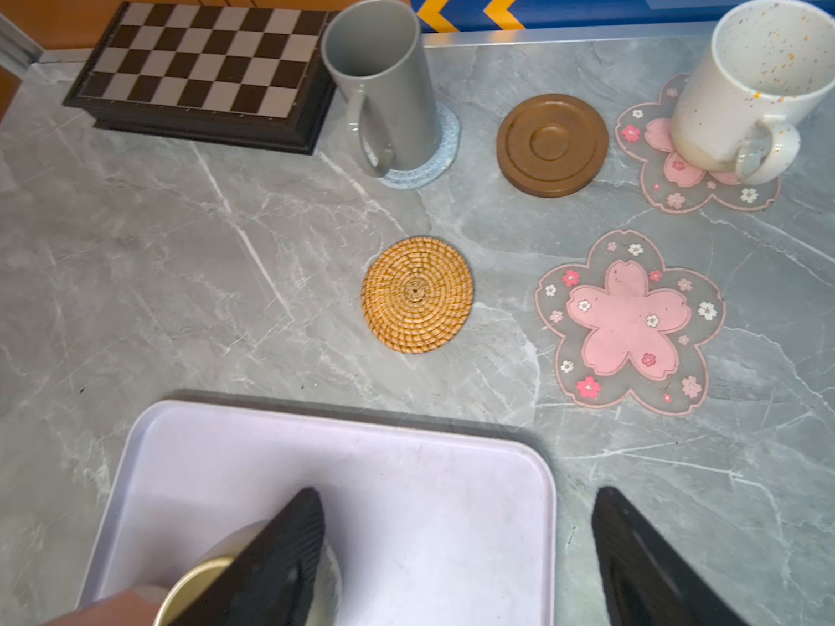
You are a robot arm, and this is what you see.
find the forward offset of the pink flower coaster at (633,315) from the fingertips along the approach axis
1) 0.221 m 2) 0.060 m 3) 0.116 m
1)
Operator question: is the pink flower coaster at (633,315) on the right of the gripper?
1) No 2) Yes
2)
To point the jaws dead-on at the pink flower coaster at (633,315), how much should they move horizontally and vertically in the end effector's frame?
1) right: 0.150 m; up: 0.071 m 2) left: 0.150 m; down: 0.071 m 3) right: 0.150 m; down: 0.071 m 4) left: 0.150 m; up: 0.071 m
3)
